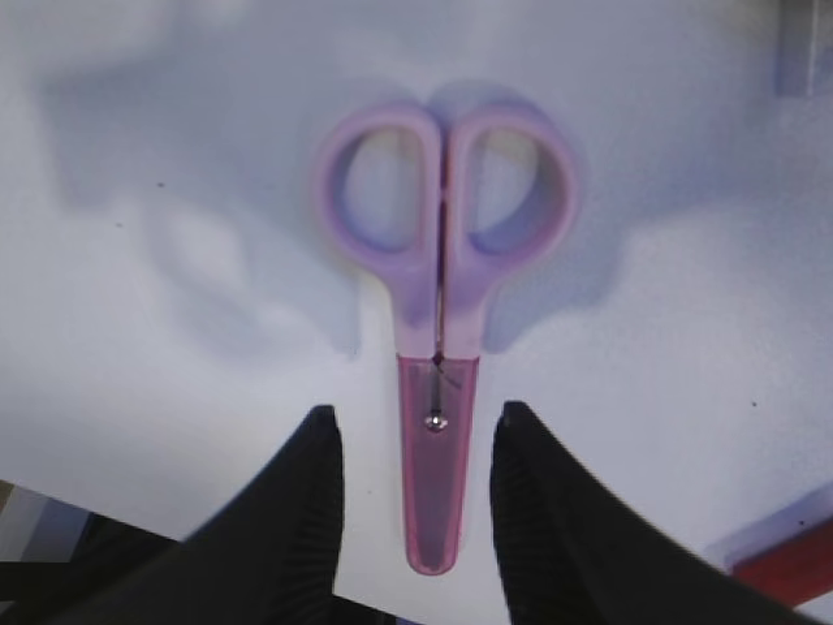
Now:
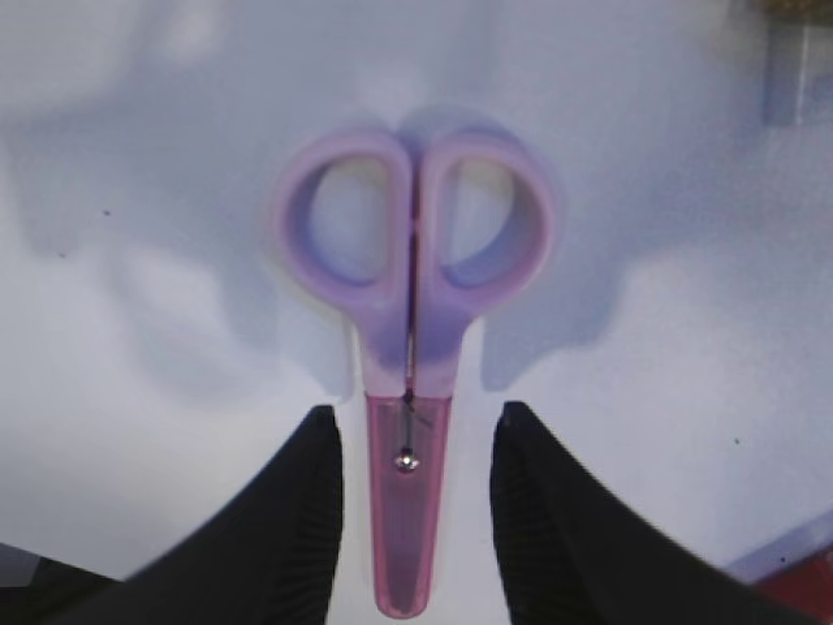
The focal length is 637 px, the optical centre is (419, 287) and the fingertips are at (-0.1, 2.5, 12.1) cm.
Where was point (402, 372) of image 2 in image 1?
[432, 335]
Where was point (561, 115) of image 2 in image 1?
[582, 88]
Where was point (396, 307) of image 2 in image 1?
[426, 272]
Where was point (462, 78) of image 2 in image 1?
[489, 54]
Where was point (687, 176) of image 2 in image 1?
[703, 146]
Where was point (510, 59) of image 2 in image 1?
[534, 35]
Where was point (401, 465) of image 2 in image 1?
[431, 425]
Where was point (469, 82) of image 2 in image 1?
[495, 58]
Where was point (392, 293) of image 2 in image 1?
[423, 259]
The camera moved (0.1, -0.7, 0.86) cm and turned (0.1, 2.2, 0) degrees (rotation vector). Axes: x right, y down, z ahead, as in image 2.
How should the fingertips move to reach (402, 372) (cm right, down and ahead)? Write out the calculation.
Match in image 1: (432, 335)
Lens distortion: small
Corrected for the turn = (432, 335) rotated by (-0.1, -2.2, 0) degrees = (408, 336)
Parallax in y = 336 − 372 = -36 px
Pixels from centre = 336 − 287 = 49 px
Depth = (focal length × move down − pixels from centre × move ahead) / parallax = (637 × (-0.7) − 49 × 0.86) / (-36) = (-445.9 − 42.14) / (-36) = -488.04 / (-36) = 13.6 cm
Right of the camera = (x − centre x) × depth / focal length = (402 − 419) × 13.6 / 637 = -0.4 cm
Down from the camera = (y − centre y) × depth / focal length = (372 − 287) × 13.6 / 637 = 1.8 cm
From the fingertips = (right, down, depth) − fingertips = (-0.4, 1.8, 13.6) − (-0.1, 2.5, 12.1) = (-0.3, -0.7, 1.5) cm
Between the fingers? no
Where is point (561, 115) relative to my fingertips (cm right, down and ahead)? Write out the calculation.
Match in image 1: (582, 88)
Lens distortion: small
Corrected for the turn = (582, 88) rotated by (-0.1, -2.2, 0) degrees = (556, 91)
Parallax in y = 91 − 115 = -24 px
Pixels from centre = 91 − 287 = -196 px
Depth = (focal length × move down − pixels from centre × move ahead) / parallax = (637 × (-0.7) − (-196) × 0.86) / (-24) = (-445.9 − (-168.56)) / (-24) = -277.34 / (-24) = 11.6 cm
Right of the camera = (x − centre x) × depth / focal length = (561 − 419) × 11.6 / 637 = 2.6 cm
Down from the camera = (y − centre y) × depth / focal length = (115 − 287) × 11.6 / 637 = -3.1 cm
From the fingertips = (right, down, depth) − fingertips = (2.6, -3.1, 11.6) − (-0.1, 2.5, 12.1) = (2.7, -5.6, -0.5) cm
Between the fingers? no
